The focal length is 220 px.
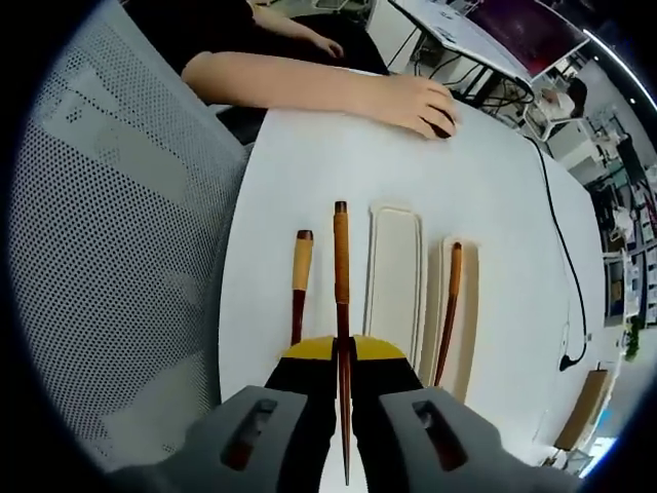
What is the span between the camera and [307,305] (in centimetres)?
18.7

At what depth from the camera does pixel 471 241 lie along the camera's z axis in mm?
215

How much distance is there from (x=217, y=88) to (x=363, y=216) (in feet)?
0.868

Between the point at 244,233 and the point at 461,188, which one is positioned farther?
the point at 461,188

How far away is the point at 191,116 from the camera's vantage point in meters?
0.134

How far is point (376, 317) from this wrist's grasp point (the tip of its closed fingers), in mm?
70

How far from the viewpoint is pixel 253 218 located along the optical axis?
0.200 metres

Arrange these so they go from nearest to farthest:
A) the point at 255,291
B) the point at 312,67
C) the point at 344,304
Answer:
the point at 344,304
the point at 255,291
the point at 312,67

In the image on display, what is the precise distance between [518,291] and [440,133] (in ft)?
0.826

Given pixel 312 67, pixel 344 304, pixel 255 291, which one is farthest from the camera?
pixel 312 67

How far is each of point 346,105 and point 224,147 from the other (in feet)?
0.533

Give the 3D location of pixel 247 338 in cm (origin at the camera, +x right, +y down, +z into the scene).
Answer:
(-8.3, 8.8, 17.1)

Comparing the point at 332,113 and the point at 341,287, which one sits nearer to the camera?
the point at 341,287

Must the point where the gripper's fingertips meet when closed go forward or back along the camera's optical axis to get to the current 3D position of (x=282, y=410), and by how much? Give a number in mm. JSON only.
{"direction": "back", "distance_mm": 78}

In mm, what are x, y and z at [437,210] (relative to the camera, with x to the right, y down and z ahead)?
(115, -36, 234)

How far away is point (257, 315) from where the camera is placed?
0.582 ft

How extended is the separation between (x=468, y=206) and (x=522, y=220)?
0.132 meters

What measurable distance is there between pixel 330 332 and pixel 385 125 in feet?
0.849

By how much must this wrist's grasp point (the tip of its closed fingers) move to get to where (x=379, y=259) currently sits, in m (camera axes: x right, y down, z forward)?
(0.027, -0.038, 0.079)

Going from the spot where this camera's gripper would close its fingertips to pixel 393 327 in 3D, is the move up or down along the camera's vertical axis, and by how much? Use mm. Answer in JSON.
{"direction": "down", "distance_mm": 27}

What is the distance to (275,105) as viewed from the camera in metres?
0.242

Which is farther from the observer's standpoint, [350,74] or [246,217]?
[350,74]

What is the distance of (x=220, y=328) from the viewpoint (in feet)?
0.553

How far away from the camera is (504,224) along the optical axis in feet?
0.819

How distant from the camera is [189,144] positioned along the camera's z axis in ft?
0.471

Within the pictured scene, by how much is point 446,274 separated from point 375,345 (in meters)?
0.150

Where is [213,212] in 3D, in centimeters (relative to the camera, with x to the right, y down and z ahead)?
(-12.6, -2.9, 19.0)
